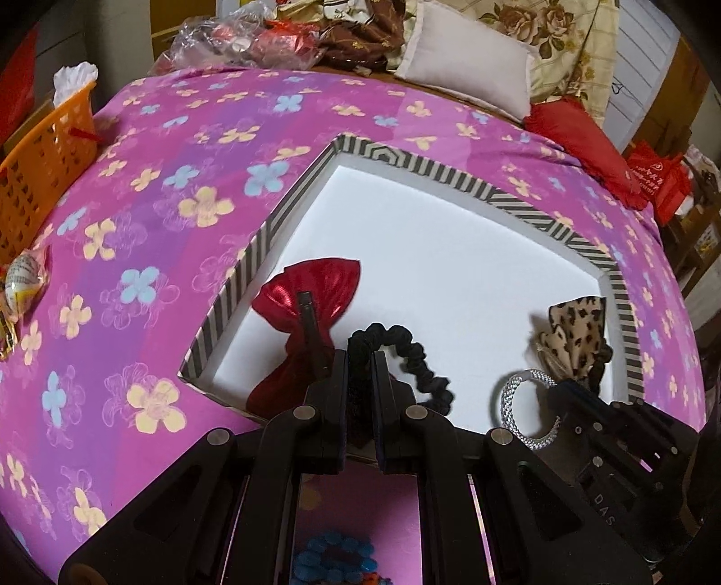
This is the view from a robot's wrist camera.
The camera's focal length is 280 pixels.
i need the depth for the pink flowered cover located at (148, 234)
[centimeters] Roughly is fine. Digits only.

18

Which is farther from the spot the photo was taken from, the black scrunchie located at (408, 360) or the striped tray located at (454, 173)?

striped tray

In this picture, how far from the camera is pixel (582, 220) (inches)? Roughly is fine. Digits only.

12

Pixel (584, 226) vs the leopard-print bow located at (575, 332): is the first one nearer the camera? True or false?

False.

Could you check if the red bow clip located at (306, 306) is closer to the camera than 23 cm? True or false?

True.

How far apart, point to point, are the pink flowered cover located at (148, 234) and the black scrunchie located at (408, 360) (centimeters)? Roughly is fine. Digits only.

22

